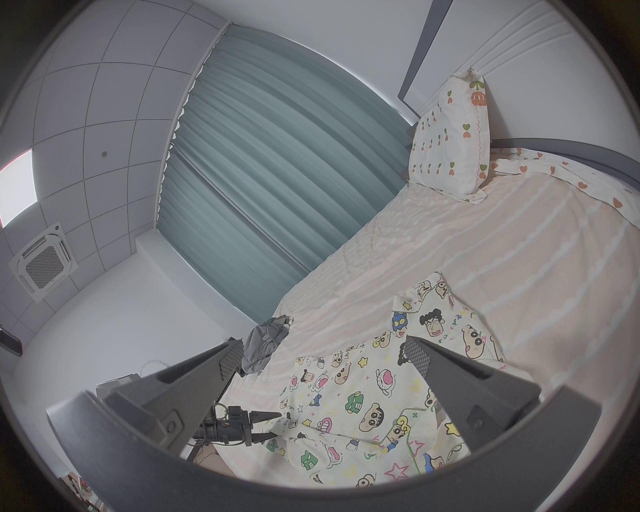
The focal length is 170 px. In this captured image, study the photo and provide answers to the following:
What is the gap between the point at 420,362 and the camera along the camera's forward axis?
2.88 inches

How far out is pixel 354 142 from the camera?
4.108 ft

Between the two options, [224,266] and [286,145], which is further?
[224,266]

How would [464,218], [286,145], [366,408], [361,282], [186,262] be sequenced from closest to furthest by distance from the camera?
[366,408], [464,218], [361,282], [286,145], [186,262]

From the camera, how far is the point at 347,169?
53.57 inches

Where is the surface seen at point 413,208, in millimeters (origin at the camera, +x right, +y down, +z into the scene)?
(412, -211, 691)

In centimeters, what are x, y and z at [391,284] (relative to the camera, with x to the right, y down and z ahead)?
(21.0, 8.2, 48.3)

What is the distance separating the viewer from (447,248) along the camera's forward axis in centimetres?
36.9

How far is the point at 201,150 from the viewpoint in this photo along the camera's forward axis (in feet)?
5.076

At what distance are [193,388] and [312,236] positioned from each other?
1.707 m

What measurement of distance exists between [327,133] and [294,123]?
1.050 ft

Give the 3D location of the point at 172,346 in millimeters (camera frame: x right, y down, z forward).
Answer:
(-2142, 1312, 1846)

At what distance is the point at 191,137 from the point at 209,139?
13.43 inches

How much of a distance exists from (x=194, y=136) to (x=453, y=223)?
2.509m

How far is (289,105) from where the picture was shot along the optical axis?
1.200 metres

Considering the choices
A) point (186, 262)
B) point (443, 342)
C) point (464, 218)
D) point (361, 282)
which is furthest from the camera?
point (186, 262)

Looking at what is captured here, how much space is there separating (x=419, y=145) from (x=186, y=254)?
3.224 meters

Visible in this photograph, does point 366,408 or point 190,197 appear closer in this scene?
point 366,408

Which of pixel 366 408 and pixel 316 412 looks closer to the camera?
pixel 366 408

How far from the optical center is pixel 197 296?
2.363 metres

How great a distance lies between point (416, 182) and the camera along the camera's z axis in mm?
847

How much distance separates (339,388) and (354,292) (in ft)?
1.161

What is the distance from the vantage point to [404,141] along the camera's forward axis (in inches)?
45.10
